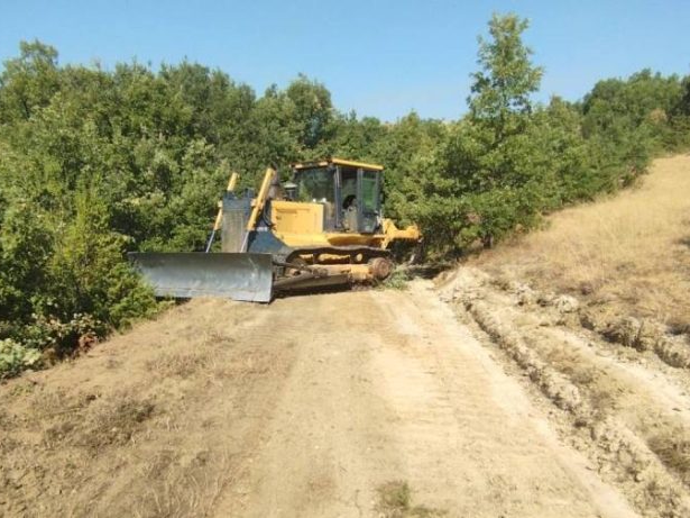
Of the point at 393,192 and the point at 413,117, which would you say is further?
the point at 413,117

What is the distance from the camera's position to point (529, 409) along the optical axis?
5552 millimetres

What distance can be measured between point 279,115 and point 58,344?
23150 millimetres

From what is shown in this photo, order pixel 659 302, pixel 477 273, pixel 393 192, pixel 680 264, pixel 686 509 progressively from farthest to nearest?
pixel 393 192 > pixel 477 273 > pixel 680 264 > pixel 659 302 > pixel 686 509

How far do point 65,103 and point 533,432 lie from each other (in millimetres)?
15954

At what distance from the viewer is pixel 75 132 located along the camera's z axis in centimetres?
1304

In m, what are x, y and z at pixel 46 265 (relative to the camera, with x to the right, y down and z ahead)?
(-4.17, 0.09, 7.67)

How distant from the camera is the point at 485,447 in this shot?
455 cm

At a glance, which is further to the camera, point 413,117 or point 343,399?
point 413,117

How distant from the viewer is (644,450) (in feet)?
14.5

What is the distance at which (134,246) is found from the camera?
14.0 m

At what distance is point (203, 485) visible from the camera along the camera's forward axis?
3746mm

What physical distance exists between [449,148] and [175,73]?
2490 centimetres

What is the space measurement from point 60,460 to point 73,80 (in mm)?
31414

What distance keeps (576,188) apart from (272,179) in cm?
1720

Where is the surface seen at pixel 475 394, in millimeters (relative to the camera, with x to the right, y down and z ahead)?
(1309, 1377, 5836)

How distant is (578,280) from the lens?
953 centimetres

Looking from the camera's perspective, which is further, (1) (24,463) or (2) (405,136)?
(2) (405,136)

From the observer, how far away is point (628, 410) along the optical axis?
5060 millimetres

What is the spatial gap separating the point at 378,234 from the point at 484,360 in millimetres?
7546

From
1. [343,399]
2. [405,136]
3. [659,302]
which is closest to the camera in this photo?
[343,399]

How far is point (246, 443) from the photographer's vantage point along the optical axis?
4435mm

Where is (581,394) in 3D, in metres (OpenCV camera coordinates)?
(2.28, 1.32, 5.64)
